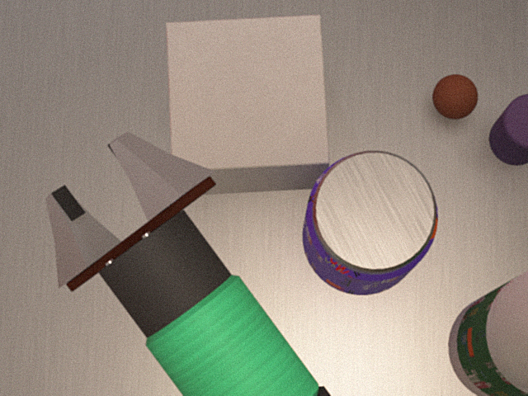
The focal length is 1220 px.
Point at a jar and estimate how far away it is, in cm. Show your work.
Pixel: (369, 222)
Edges: (321, 175), (413, 267)
Size in the image = sqrt((413 - 321)^2 + (267 - 175)^2) = 130 px
Physical size ≈ 8.3 cm
Depth = focal length * physical size / size in the image = 1220 * 8.3 / 130 = 77.9 cm
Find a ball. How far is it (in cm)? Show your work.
Pixel: (454, 96)
Edges: (432, 96), (478, 96)
Size in the image = 478 - 432 = 46 px
Physical size ≈ 3.2 cm
Depth = focal length * physical size / size in the image = 1220 * 3.2 / 46 = 84.9 cm
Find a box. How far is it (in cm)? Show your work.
Pixel: (249, 101)
Edges: (169, 109), (325, 101)
Size in the image = sqrt((325 - 169)^2 + (109 - 101)^2) = 156 px
Physical size ≈ 10.2 cm
Depth = focal length * physical size / size in the image = 1220 * 10.2 / 156 = 79.8 cm
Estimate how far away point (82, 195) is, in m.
0.877
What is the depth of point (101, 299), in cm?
86.3
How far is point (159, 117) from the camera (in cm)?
88.7
